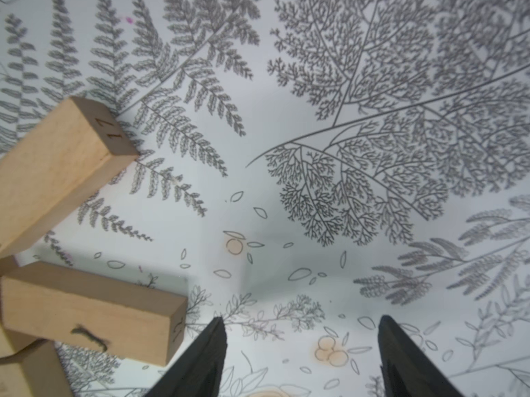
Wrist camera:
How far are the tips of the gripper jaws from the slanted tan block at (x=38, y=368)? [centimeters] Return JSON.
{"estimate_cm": 13.3}

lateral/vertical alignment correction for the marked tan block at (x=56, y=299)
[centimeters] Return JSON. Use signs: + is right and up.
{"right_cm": -10.6, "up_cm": 0.6}

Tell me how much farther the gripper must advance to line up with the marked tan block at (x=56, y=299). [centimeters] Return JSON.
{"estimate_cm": 0.7}

